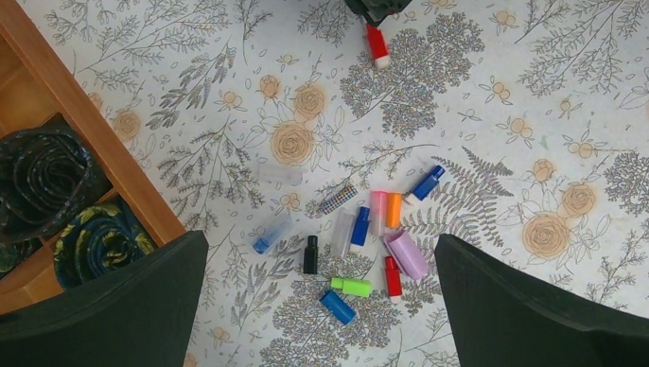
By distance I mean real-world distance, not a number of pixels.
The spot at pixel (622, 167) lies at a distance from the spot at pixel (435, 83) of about 174 mm.
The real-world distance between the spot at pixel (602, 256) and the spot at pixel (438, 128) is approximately 179 mm.
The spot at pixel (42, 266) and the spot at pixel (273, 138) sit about 249 mm from each other.
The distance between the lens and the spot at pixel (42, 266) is 379 mm.
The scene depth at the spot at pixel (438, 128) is 356 mm.
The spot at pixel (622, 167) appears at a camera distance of 341 mm.
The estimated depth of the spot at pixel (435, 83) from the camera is 355 mm.
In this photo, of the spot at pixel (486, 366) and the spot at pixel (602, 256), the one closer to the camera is the spot at pixel (486, 366).
